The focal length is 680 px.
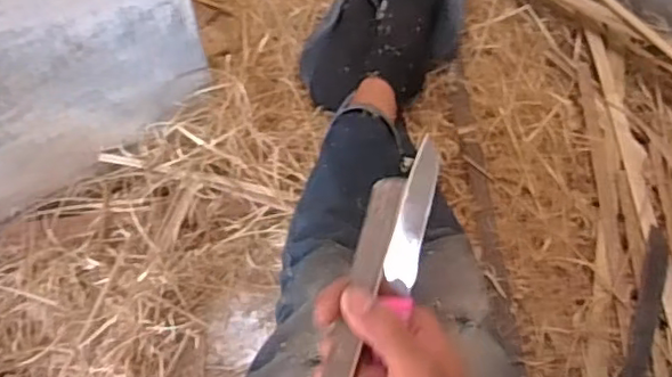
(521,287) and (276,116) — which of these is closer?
(521,287)

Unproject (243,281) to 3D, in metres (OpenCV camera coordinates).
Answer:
(-0.135, 0.138, 0.992)

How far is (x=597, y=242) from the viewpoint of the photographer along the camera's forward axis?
96.7 centimetres

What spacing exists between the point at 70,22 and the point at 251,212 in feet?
1.166

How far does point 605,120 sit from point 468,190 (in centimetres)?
25.0

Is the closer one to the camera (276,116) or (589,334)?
(589,334)

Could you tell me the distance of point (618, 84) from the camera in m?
1.089

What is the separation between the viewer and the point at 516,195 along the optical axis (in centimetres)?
99.7

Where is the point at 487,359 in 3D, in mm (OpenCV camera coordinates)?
(149, 168, 652)

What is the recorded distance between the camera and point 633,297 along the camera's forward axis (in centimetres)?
91.3

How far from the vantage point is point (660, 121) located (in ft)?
3.482

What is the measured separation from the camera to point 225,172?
1.022 metres

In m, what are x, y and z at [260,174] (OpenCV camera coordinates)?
(-0.112, -0.019, 1.027)

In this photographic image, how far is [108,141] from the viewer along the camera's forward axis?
0.997 metres

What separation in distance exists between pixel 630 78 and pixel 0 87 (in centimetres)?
92.0

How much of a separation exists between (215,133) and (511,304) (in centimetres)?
49.6

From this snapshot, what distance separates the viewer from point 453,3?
3.417 feet

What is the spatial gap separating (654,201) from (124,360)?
78.4 cm

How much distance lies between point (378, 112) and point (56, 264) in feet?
1.644

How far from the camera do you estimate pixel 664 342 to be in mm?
895

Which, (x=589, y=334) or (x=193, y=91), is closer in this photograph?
(x=589, y=334)
